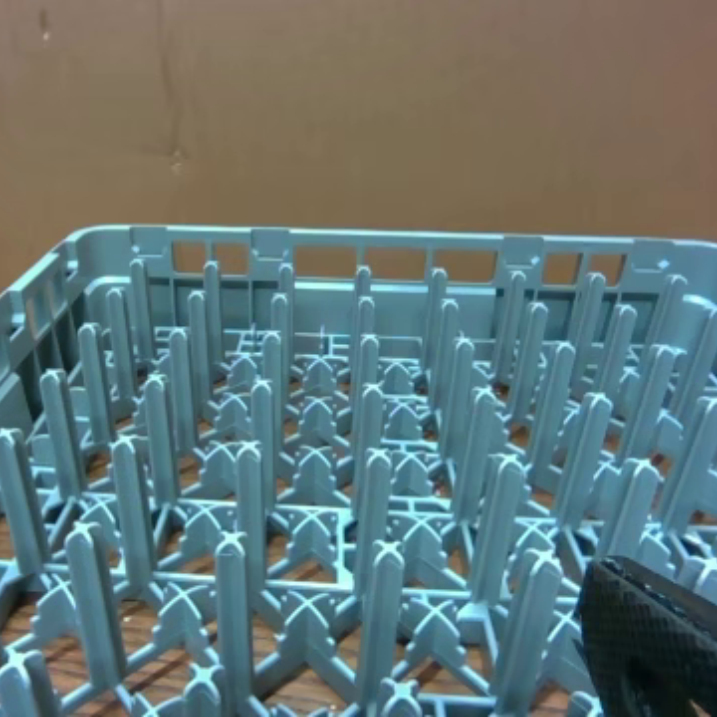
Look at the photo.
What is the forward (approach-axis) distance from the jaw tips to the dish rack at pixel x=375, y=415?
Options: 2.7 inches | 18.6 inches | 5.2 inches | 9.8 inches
9.8 inches
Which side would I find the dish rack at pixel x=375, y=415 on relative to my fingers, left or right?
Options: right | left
right
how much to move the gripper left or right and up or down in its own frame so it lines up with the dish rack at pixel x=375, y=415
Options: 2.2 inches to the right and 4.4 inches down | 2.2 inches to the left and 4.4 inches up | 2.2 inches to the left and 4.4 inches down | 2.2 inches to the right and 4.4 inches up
2.2 inches to the right and 4.4 inches down
